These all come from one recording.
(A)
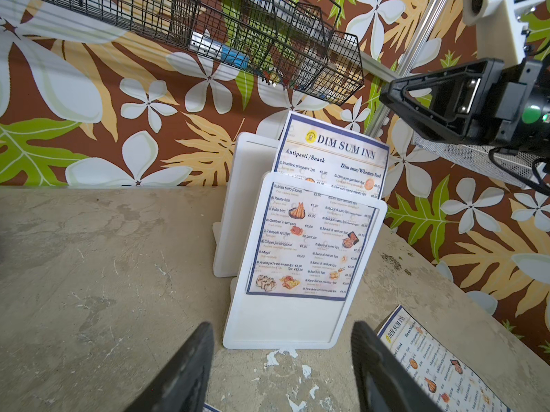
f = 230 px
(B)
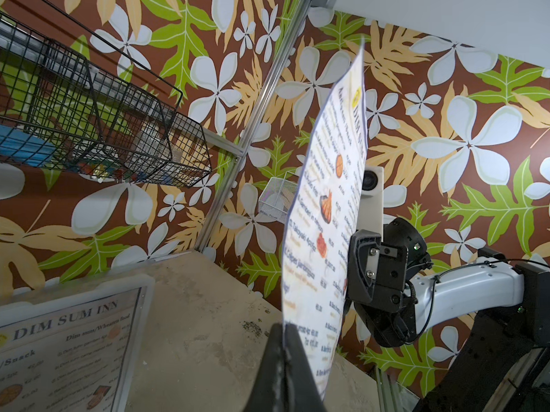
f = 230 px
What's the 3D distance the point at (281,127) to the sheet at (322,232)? 30.6 in
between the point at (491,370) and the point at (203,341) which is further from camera the point at (203,341)
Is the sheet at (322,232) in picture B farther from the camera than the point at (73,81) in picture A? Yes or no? no
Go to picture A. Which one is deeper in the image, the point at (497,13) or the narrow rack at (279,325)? the narrow rack at (279,325)
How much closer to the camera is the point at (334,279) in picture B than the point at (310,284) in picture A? 6.0 in
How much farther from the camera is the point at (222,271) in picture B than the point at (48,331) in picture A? 22.4 in
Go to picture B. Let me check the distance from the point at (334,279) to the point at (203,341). 19.2 in
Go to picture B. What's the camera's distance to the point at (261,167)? 34.3 in
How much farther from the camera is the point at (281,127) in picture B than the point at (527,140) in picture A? 24.9 in
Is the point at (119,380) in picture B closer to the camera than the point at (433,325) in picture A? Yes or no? yes
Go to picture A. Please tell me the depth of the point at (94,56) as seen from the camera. 15.1 in
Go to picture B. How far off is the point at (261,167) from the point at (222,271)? 14.8 in
